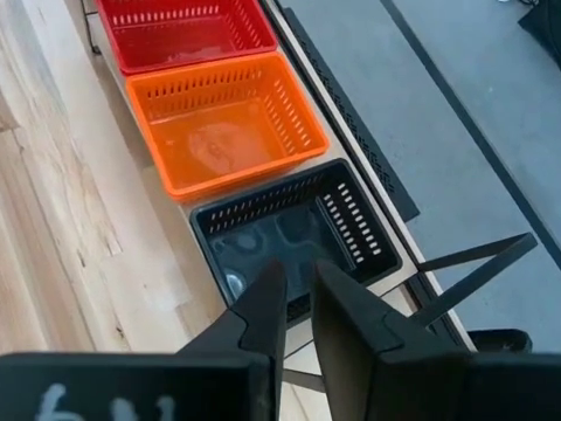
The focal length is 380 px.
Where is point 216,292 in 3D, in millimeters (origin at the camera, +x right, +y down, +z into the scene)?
(-65, 84, 382)

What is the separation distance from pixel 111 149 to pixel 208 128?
11.2 cm

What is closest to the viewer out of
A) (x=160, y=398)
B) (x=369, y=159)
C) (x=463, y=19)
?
(x=160, y=398)

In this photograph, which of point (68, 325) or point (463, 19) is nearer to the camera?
point (68, 325)

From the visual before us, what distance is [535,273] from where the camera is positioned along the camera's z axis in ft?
5.59

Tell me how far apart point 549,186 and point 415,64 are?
0.91m

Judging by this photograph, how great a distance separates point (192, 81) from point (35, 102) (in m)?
0.19

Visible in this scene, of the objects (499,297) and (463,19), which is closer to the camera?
(499,297)

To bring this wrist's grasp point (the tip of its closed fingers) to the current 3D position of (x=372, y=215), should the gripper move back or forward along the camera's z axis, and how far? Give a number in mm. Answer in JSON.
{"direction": "forward", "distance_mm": 238}

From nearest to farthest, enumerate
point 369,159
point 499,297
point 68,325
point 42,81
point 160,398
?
point 160,398 → point 68,325 → point 42,81 → point 369,159 → point 499,297

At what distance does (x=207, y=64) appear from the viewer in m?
0.34

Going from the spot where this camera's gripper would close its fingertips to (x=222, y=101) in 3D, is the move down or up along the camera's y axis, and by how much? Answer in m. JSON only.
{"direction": "up", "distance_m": 0.130}

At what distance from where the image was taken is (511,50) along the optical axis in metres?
2.27

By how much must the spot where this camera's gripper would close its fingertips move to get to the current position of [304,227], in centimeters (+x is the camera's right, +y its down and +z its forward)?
(1.8, -0.2, 27.1)

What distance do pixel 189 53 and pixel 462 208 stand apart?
157.7cm

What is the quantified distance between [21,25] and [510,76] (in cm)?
242.9

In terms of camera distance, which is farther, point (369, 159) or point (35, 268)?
point (369, 159)

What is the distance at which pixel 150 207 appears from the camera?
391 mm

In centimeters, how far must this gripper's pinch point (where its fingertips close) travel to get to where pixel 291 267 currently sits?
25.8

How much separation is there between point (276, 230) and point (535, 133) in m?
2.21

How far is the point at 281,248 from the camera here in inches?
14.48

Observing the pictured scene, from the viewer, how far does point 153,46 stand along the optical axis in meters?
0.41

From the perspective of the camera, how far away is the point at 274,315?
7.2cm

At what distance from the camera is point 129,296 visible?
0.35 m

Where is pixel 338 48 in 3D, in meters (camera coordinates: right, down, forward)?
(0.273, -0.771, 1.813)

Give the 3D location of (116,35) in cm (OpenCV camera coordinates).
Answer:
(-17.7, -18.8, 39.7)

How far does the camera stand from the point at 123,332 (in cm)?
34.2
